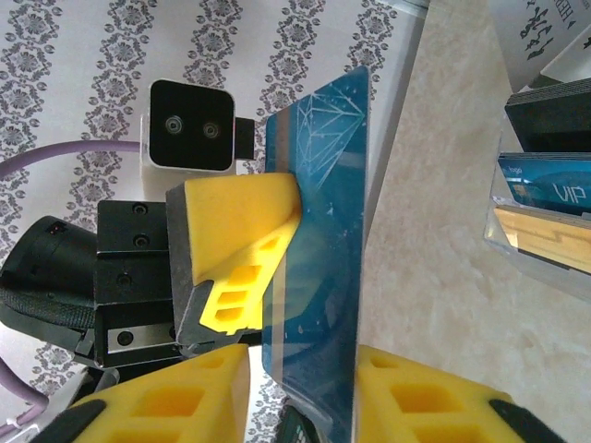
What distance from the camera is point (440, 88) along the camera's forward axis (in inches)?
19.71

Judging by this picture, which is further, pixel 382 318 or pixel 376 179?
pixel 376 179

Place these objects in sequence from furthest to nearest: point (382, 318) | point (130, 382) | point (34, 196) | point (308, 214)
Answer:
point (34, 196) > point (382, 318) > point (308, 214) > point (130, 382)

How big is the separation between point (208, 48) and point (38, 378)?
0.601m

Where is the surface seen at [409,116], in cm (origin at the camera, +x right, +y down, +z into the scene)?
(18.2, -17.4, 57.8)

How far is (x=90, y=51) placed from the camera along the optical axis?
579 mm

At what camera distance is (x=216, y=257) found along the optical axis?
0.340 feet

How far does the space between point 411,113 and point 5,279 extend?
21.71 inches

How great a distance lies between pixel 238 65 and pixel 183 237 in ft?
1.917

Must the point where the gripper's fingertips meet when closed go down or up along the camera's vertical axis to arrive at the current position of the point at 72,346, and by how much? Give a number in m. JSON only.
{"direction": "down", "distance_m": 0.041}

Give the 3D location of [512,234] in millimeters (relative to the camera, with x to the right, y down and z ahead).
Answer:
(161, 7, 268)

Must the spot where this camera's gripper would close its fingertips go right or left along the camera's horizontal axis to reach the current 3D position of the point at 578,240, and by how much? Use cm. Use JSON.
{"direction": "right", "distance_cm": 16.3}

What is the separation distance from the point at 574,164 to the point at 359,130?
0.187 metres

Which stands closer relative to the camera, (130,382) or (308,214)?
(130,382)

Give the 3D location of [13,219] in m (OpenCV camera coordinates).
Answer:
(-0.456, -0.010, 0.580)

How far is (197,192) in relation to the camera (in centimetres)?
10.9

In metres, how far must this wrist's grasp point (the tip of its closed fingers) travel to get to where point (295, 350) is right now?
0.011

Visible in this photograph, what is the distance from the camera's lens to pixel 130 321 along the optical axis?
15.0cm

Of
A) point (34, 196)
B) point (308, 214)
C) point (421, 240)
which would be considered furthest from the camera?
point (34, 196)

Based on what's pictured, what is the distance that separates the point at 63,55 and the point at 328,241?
67.0 centimetres

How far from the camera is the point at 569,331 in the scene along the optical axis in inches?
9.58

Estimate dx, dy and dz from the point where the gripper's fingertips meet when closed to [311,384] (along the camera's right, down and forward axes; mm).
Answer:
(4, 8, 5)

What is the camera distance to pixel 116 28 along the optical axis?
0.583 metres

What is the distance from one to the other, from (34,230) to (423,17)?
0.678 m

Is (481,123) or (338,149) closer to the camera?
(338,149)

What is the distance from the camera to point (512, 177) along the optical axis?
260 mm

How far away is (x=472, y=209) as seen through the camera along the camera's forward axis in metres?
0.374
